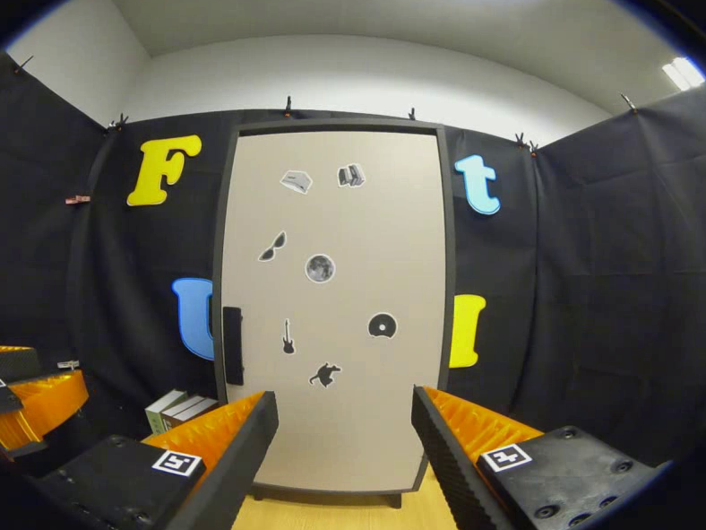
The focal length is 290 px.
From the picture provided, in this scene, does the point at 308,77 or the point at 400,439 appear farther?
the point at 308,77

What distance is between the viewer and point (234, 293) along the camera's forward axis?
17.41 inches

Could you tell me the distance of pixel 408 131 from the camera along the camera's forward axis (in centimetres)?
47.5

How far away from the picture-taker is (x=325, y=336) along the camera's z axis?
0.44 meters

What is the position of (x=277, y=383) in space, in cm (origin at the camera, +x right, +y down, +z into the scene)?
(-12.5, 22.7, 43.5)

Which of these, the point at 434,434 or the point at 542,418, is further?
the point at 542,418

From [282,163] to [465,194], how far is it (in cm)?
80.2

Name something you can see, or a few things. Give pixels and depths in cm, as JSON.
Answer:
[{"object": "lone sticker-dotted cabinet", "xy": [338, 308], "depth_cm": 44.5}]

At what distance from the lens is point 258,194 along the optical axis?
0.46 metres

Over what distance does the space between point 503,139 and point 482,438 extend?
4.648ft

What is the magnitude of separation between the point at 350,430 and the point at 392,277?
1.046 feet

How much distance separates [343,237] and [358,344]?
0.644ft

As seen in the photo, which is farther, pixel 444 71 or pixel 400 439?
pixel 444 71

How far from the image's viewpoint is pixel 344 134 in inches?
18.36

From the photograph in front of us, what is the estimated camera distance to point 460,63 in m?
1.11

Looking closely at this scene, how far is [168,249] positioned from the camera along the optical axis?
30.90 inches

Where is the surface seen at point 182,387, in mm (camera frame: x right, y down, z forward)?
(-574, 480, 772)

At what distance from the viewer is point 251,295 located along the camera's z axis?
0.44m
